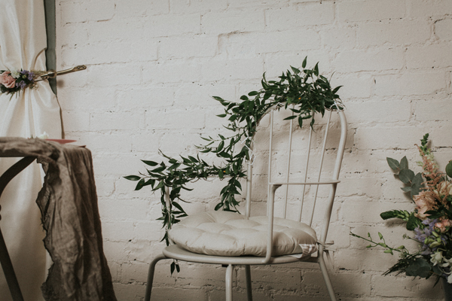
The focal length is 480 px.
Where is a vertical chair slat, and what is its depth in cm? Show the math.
Position in the image: (320, 165)
Endpoints: (309, 225), (329, 110)
Size in pixels = √((329 - 309)² + (225 - 110)²) = 117 px
Physical size ≈ 34.1 cm
Depth = focal length · physical size / size in pixels = 480 · 34.1 / 117 = 139.9 cm
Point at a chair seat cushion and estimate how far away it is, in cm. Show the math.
Position in the image: (242, 235)
Endpoints: (168, 232), (316, 238)
Size in pixels = √((316 - 168)² + (238 - 232)²) = 148 px
Physical size ≈ 37.0 cm
Depth = focal length · physical size / size in pixels = 480 · 37.0 / 148 = 120.0 cm
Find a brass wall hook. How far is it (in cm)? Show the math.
Position in the image: (59, 72)
Endpoints: (35, 80), (86, 66)
Size in pixels = √((86 - 35)² + (80 - 66)²) = 53 px
Physical size ≈ 19.0 cm
Depth = focal length · physical size / size in pixels = 480 · 19.0 / 53 = 172.1 cm
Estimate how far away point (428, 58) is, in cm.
156.3
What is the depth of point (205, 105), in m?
1.69
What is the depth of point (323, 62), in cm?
162.0
